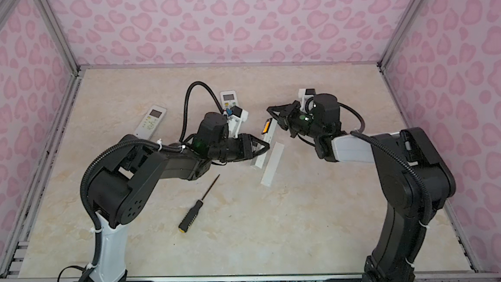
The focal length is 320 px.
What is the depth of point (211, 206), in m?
0.889
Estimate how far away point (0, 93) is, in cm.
86.7
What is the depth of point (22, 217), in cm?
91.7
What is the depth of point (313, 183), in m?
0.936
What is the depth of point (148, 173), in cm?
53.1
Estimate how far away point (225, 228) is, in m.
0.857
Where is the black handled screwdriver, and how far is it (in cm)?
(191, 216), 85.4 cm
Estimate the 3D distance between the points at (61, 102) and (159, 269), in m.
0.686
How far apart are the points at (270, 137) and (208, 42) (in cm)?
44.6
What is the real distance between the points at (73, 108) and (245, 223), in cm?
69.0
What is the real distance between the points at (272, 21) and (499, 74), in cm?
63.0
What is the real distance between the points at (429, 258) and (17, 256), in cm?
104.6
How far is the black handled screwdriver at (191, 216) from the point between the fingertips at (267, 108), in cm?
37.9
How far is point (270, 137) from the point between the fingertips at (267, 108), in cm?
10.5
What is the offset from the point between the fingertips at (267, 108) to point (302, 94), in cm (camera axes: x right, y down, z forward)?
9.5, -4.3, -3.3
